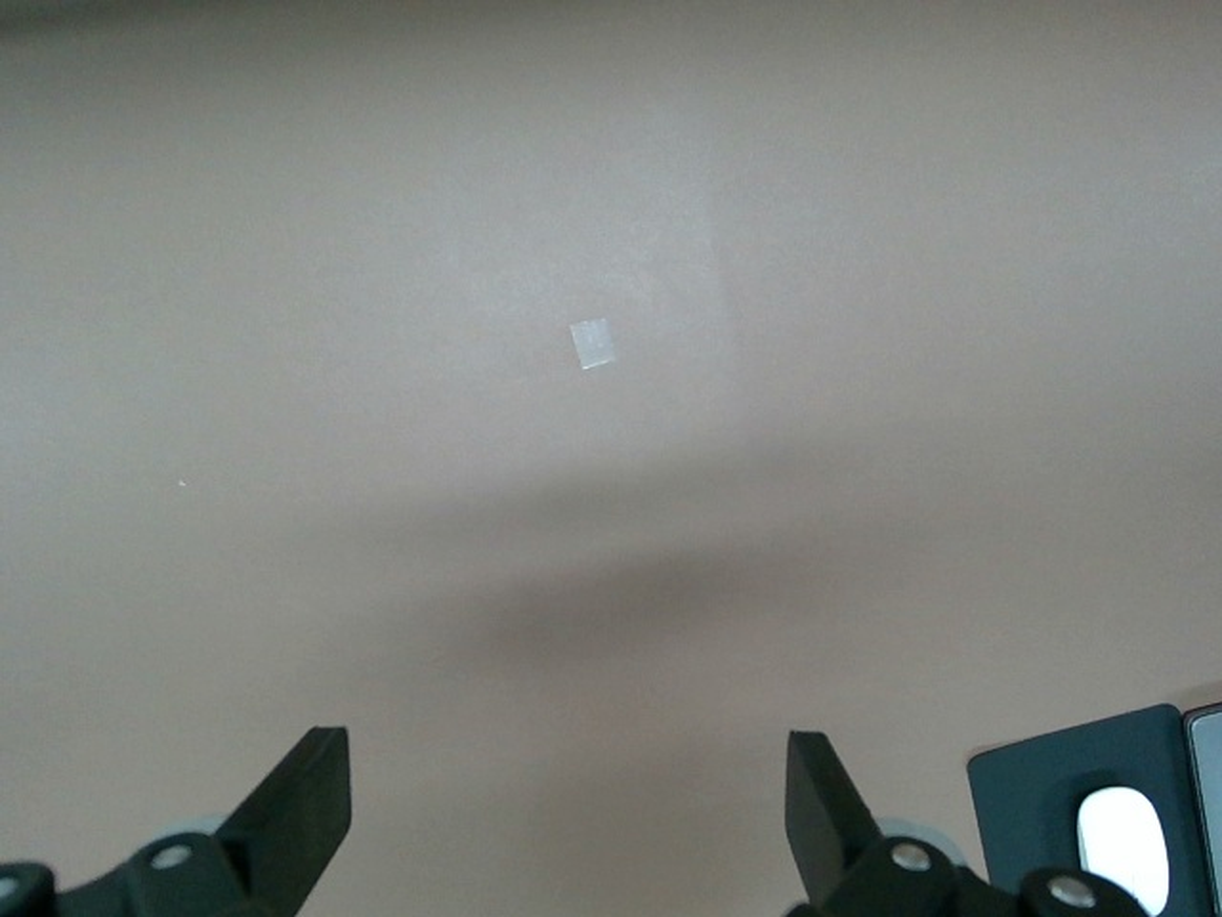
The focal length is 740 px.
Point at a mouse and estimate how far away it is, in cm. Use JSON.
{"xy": [1117, 839], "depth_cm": 54.3}
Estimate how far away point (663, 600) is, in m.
0.521
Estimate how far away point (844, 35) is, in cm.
47.4
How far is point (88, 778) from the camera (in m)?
0.525
